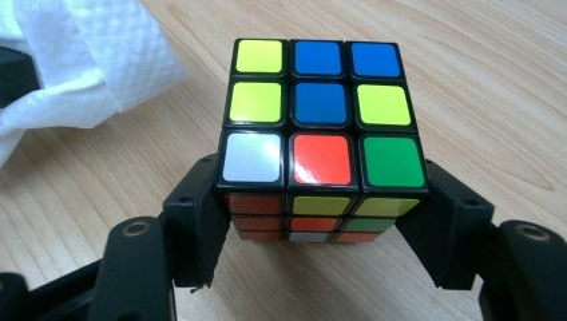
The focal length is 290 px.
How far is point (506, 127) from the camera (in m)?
0.161
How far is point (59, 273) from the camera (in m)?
0.120
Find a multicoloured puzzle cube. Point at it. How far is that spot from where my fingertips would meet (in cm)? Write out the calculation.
Where the fingertips would meet: at (306, 177), depth ≈ 11.2 cm
Multicoloured puzzle cube: at (321, 178), depth ≈ 6.6 cm
Forward = object depth - fingertip depth = 6.6 - 11.2 = -4.6 cm
Right of the fingertips ≈ 0.0 cm
Down from the fingertips ≈ -0.2 cm
Distance = sqrt(forward^2 + right^2 + down^2) = sqrt((-4.6)^2 + 0.0^2 + (-0.2)^2) = 4.6 cm
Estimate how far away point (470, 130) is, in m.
0.159
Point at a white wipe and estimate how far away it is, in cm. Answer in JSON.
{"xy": [92, 42], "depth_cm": 8.4}
